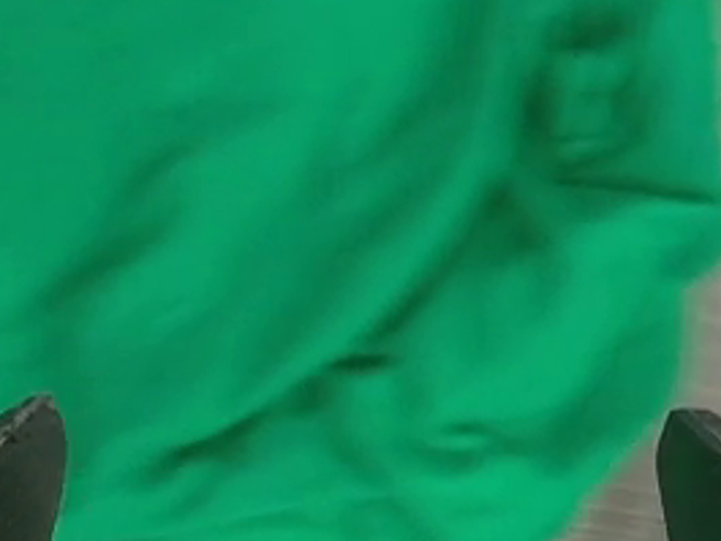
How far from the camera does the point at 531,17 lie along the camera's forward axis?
0.360 meters

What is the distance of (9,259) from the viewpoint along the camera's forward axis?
0.301m

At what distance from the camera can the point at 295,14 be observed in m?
0.330

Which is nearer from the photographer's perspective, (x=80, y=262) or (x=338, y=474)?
(x=80, y=262)

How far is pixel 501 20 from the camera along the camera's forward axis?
1.174 feet

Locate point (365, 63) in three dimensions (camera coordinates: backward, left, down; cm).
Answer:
(-34.5, -0.2, -6.6)

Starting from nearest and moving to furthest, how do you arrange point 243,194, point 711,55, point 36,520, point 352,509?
point 36,520
point 243,194
point 352,509
point 711,55

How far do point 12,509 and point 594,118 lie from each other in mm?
269

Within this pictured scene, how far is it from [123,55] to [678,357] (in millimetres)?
230

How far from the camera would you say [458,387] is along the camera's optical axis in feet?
1.125

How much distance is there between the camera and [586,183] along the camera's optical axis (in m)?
0.349

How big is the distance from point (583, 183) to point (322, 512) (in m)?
0.139

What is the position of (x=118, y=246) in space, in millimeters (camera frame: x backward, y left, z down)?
(-316, 71, -7)

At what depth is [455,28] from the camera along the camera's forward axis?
0.356 meters

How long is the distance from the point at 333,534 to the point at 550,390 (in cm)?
8.9

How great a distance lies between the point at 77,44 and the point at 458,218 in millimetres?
124

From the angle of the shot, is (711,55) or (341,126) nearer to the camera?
(341,126)

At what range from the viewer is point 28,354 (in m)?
0.309

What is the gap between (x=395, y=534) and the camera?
36.6cm

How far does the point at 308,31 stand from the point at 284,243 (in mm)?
66

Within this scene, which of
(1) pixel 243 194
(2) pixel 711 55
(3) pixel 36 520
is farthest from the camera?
(2) pixel 711 55

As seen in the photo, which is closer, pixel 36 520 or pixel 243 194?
pixel 36 520

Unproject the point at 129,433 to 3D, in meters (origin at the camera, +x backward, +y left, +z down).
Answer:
(-0.325, 0.070, 0.049)
